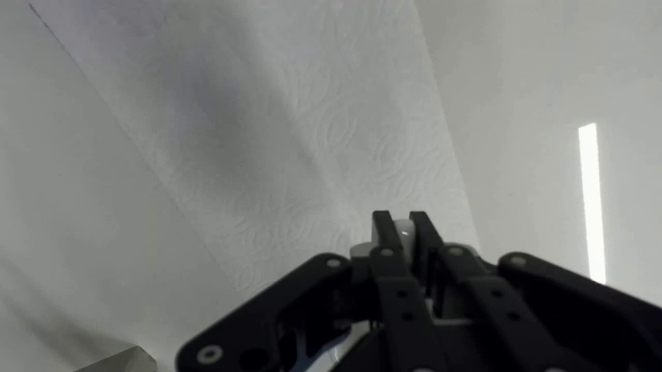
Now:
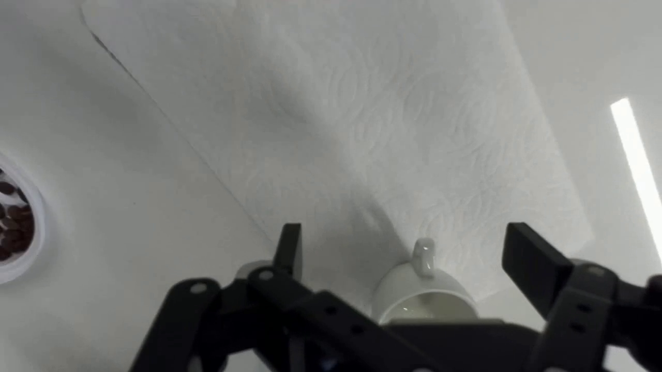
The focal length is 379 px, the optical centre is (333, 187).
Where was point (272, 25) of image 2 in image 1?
[213, 35]
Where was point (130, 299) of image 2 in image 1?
[45, 259]
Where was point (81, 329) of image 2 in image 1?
out of view
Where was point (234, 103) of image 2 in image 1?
[167, 100]
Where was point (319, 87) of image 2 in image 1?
[252, 101]
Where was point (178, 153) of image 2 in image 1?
[107, 135]
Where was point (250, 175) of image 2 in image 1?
[176, 168]
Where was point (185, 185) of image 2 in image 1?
[111, 166]
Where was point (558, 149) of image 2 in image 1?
[461, 196]
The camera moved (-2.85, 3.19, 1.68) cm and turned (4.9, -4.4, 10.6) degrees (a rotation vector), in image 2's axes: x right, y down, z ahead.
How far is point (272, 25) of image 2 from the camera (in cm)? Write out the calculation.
In image 1: (213, 35)
Lens distortion: small
Corrected for the turn = (213, 35) rotated by (-4.9, 4.4, -10.6) degrees = (225, 95)
Parallax in y = 95 - 25 = 70 px
Pixels from centre = 95 - 187 = -92 px
Depth = (focal length * move down - pixels from centre * move ahead) / parallax = (379 * 3.19 - (-92) * 1.68) / 70 = (1209.01 - (-154.56)) / 70 = 1363.57 / 70 = 19.5 cm
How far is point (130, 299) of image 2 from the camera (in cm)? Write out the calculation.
In image 1: (45, 259)
Lens distortion: small
Corrected for the turn = (45, 259) rotated by (-4.9, 4.4, -10.6) degrees = (102, 337)
Parallax in y = 337 - 299 = 38 px
Pixels from centre = 337 - 187 = 150 px
Depth = (focal length * move down - pixels from centre * move ahead) / parallax = (379 * 3.19 - 150 * 1.68) / 38 = (1209.01 - 252) / 38 = 957.01 / 38 = 25.2 cm
